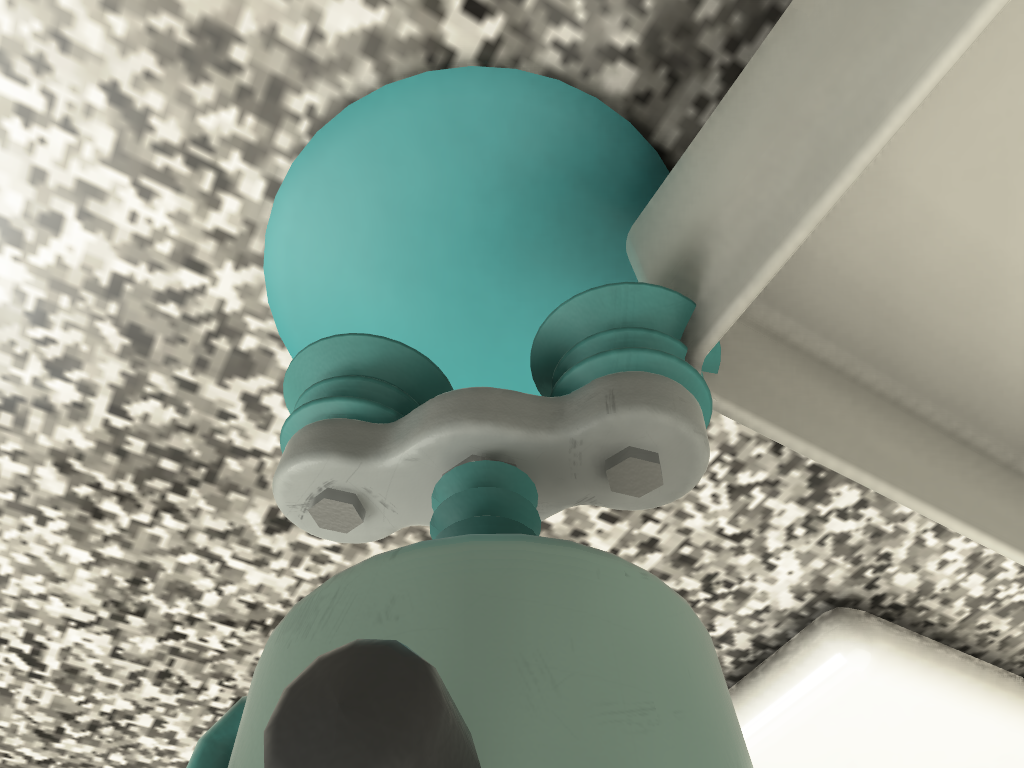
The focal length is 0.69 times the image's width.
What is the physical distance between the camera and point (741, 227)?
0.375 ft

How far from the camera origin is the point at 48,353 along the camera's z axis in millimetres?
198

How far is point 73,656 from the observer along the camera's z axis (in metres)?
0.273

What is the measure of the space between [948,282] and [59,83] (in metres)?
0.207

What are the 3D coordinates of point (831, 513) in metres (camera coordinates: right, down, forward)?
(0.110, 0.045, 0.248)

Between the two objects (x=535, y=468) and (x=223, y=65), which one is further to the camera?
(x=223, y=65)

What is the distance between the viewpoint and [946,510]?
13.7cm

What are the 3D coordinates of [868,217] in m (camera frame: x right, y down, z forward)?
(0.078, -0.036, 0.157)

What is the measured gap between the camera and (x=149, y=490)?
228mm

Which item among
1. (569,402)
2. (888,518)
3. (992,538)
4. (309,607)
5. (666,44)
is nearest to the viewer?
(309,607)

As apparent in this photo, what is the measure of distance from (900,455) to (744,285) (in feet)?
0.224

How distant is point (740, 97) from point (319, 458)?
100 mm

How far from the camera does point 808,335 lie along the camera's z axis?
6.80 inches

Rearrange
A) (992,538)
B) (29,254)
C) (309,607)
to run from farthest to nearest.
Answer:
(29,254) > (992,538) > (309,607)

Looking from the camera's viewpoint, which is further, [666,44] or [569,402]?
[666,44]

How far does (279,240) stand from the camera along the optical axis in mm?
177

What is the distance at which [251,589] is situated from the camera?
0.841 ft

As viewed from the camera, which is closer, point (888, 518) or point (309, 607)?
point (309, 607)

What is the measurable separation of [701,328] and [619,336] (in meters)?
0.013

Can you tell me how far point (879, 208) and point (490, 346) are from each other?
0.322ft

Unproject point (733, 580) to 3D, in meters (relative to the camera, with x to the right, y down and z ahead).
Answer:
(0.082, 0.073, 0.266)

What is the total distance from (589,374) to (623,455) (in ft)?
0.045

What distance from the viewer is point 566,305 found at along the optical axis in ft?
0.387
